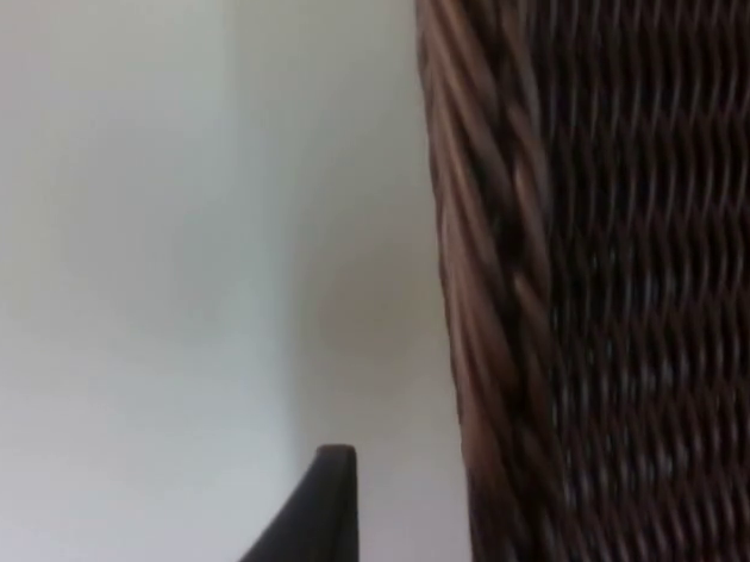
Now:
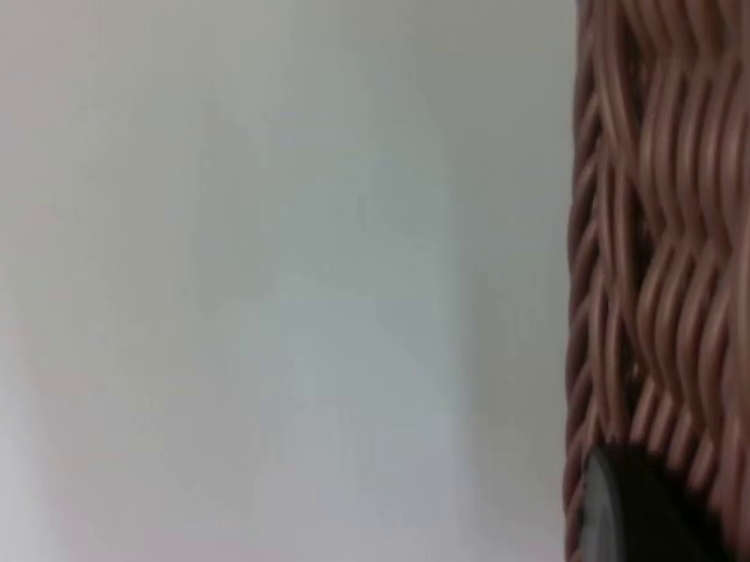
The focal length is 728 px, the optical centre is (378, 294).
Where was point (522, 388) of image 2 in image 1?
out of view
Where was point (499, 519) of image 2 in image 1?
out of view
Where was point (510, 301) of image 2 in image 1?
out of view
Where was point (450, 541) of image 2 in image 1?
out of view
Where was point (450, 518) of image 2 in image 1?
out of view
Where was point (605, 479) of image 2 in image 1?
on the gripper
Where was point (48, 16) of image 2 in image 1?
out of view
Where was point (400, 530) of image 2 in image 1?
out of view
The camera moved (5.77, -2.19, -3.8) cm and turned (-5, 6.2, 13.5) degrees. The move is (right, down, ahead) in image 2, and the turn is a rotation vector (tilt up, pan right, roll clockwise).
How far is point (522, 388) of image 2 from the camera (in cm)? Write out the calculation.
Same point in image 1: out of view, so can't triangulate
Estimated depth ~ 27.1 cm
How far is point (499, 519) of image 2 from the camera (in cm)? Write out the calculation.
Same point in image 1: out of view, so can't triangulate
Estimated depth ~ 27.5 cm
